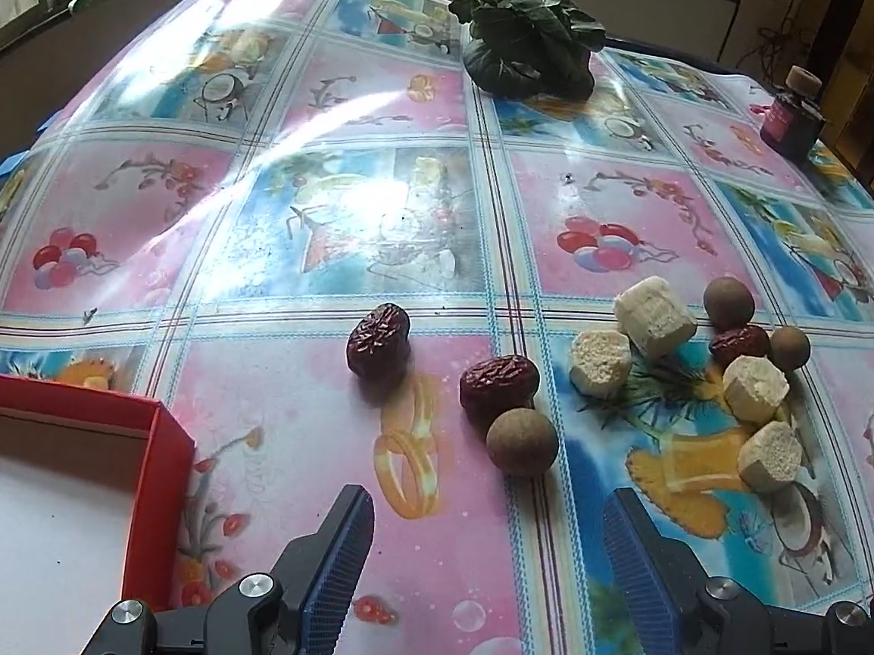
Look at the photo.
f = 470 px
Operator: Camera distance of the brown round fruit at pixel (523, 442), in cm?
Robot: 14.2 centimeters
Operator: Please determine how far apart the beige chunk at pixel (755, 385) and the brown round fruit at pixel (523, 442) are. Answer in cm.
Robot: 10.3 centimeters
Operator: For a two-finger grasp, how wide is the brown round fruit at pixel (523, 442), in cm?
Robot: 2.2 centimeters
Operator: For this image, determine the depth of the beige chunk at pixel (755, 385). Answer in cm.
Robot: 16.8 centimeters
